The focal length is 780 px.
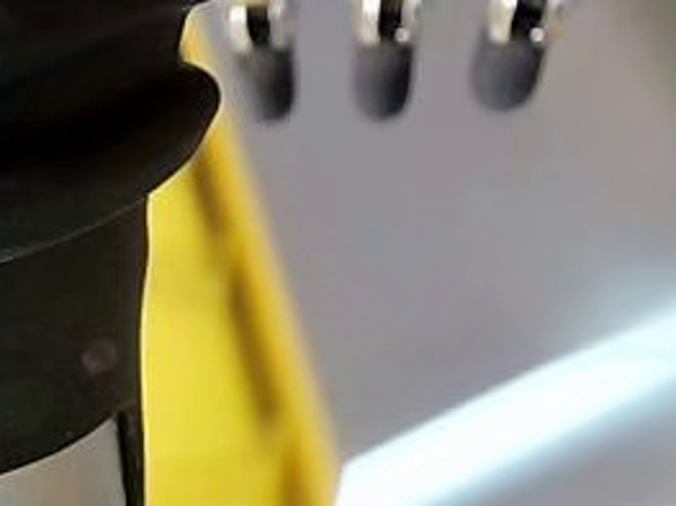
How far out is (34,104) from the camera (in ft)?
0.180

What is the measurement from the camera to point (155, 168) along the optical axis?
0.062 m

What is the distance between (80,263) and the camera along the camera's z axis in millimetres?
61

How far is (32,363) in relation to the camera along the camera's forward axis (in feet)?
0.200

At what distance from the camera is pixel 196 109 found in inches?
2.65

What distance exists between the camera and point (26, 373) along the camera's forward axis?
61 millimetres
